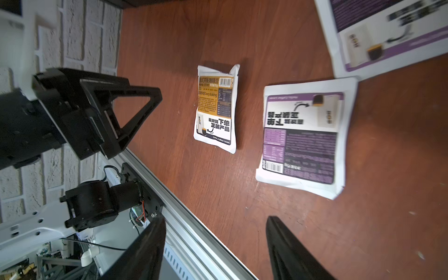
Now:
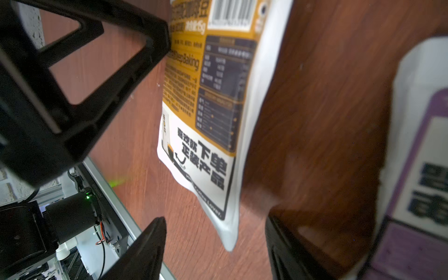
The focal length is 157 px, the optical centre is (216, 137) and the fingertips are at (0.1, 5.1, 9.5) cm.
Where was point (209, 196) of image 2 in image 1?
[224, 137]
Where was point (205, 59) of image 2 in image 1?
[219, 94]
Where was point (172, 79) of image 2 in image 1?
[204, 101]
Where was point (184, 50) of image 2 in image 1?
[210, 91]
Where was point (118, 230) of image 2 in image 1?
[157, 201]
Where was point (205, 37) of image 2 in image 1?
[218, 88]
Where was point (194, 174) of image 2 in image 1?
[217, 132]
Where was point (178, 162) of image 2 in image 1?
[209, 133]
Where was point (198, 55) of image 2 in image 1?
[216, 93]
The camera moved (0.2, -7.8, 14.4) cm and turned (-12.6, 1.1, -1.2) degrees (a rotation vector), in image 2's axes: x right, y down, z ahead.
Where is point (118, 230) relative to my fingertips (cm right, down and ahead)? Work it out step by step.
Match in image 1: (157, 201)
Lens distortion: small
Without the rotation = (157, 201) rotated by (12.6, -1.1, 1.2) degrees = (156, 163)
Disparity in y = 163 - 230 = -67 px
Pixels from centre = 163 - 137 = 26 px
Depth = (focal length * move down - pixels from centre * move ahead) / disparity = (157 * (-7.8) - 26 * 14.4) / (-67) = (-1224.6 - 374.4) / (-67) = -1599 / (-67) = 23.9 cm
Right of the camera ~ -14.9 cm
Down from the camera ~ 13.3 cm
From the fingertips = (right, down, depth) - fingertips = (-14.9, 13.3, 23.9) - (0.1, 5.1, 9.5) = (-15.0, 8.2, 14.4) cm
Between the fingers? no
